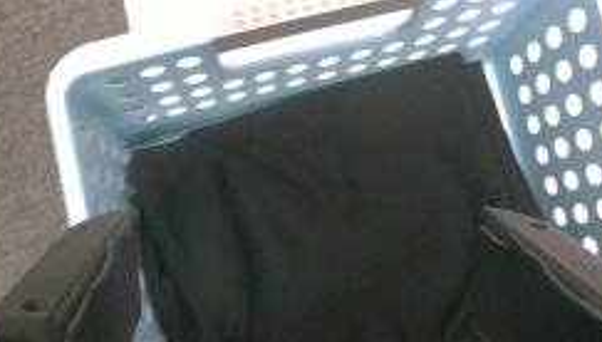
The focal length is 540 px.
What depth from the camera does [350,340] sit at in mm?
243

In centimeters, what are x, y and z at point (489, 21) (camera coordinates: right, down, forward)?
(8.1, -6.5, 24.8)

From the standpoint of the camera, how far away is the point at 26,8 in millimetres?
946

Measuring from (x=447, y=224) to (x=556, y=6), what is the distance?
10.0cm

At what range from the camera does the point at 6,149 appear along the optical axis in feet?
2.942

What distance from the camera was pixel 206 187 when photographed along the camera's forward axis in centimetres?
24.0

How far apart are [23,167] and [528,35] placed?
867mm

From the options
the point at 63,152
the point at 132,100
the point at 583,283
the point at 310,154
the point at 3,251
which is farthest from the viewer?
the point at 3,251

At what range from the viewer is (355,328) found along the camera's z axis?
0.244 m

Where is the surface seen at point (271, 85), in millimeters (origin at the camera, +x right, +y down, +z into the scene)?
(-15, -39, 255)

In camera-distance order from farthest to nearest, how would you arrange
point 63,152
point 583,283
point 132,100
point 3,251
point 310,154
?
1. point 3,251
2. point 310,154
3. point 132,100
4. point 63,152
5. point 583,283

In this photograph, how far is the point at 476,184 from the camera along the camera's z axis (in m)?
0.259

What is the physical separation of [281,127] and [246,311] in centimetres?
8.9

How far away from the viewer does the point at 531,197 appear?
264 mm

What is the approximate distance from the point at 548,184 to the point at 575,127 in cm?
3.4

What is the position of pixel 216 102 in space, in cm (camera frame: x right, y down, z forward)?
(-4.0, -3.2, 25.5)

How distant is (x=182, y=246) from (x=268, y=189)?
4.8 centimetres

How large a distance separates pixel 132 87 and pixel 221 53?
1.56 inches

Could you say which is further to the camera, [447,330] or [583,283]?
[447,330]

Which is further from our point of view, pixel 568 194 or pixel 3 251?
pixel 3 251

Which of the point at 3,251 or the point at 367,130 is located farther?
the point at 3,251

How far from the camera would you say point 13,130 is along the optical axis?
90.4 centimetres

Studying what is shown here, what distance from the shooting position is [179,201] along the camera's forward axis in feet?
0.772
